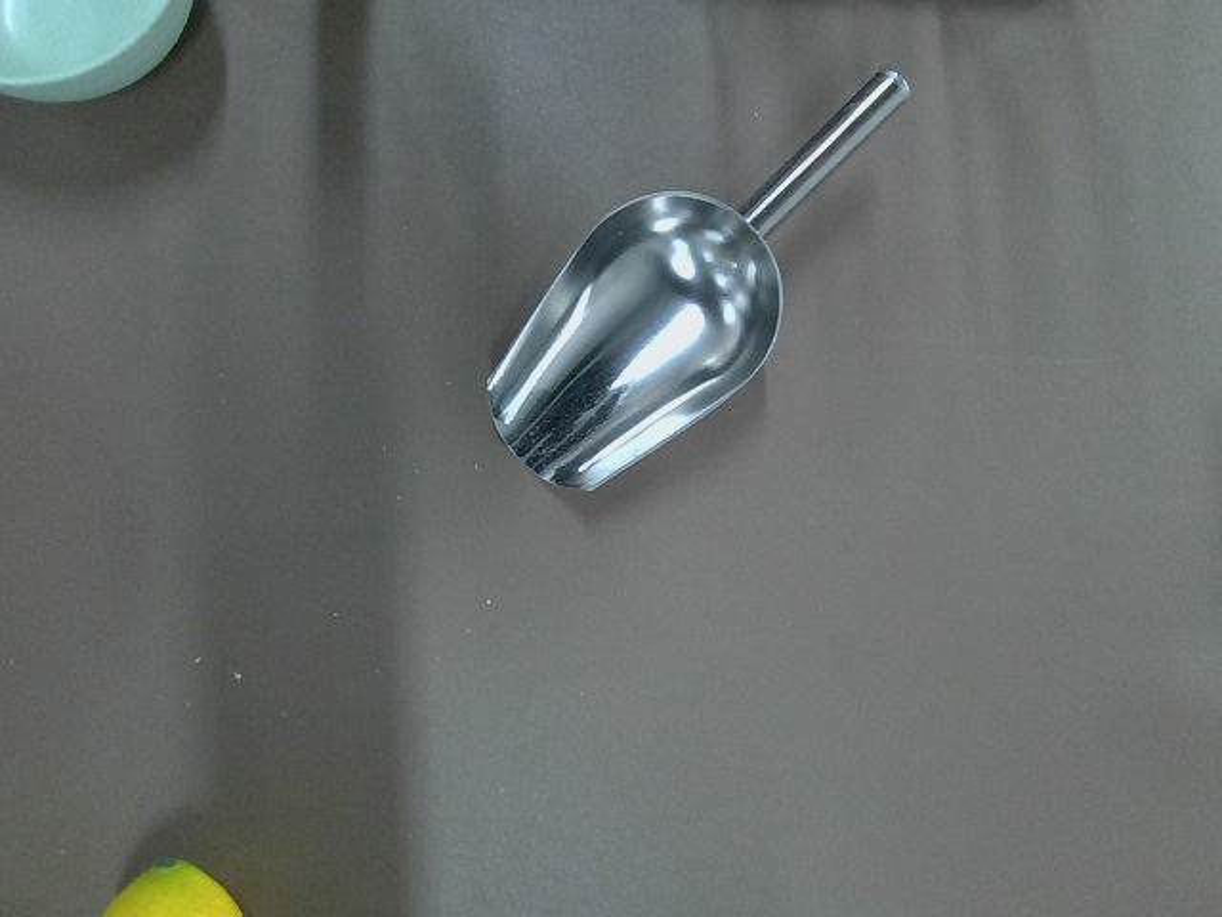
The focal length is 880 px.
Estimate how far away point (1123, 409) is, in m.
0.441
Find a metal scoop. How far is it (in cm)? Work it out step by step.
Location: (655, 323)
Edge pixels: (519, 456), (900, 75)
Size in the image = sqrt((900 - 519)^2 + (456 - 75)^2) = 539 px
Real size ≈ 23.7 cm
Depth = focal length * real size / size in the image = 880 * 23.7 / 539 = 38.7 cm
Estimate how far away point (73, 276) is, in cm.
40.9
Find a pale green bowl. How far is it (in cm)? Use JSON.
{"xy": [65, 48], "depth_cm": 41.2}
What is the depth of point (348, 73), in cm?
42.6
